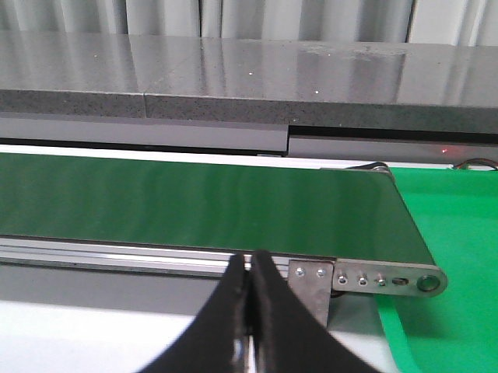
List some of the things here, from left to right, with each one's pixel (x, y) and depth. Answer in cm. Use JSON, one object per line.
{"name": "green metal panel", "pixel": [343, 214], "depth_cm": 34.2}
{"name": "black cable", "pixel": [375, 165], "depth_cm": 43.1}
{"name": "green mat", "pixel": [455, 212], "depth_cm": 46.7}
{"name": "black cable", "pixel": [466, 164], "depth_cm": 57.5}

